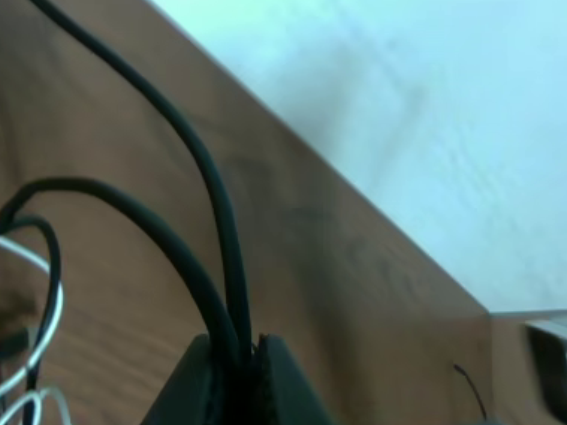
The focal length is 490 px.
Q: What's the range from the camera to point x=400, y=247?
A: 76.5 cm
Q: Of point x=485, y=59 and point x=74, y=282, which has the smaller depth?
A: point x=74, y=282
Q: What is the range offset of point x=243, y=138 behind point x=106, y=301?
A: 15.5 cm
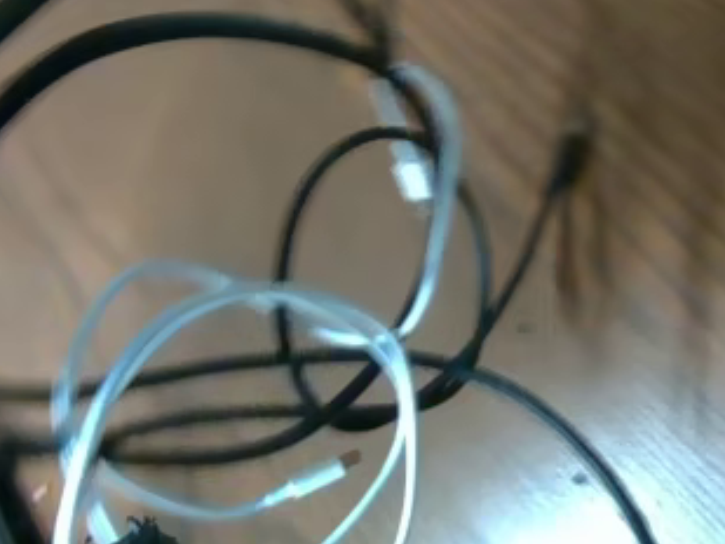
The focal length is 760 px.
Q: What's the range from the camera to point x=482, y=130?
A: 33.4 cm
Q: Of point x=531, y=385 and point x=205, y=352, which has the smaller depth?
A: point x=531, y=385
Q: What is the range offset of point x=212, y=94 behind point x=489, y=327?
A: 14.5 cm
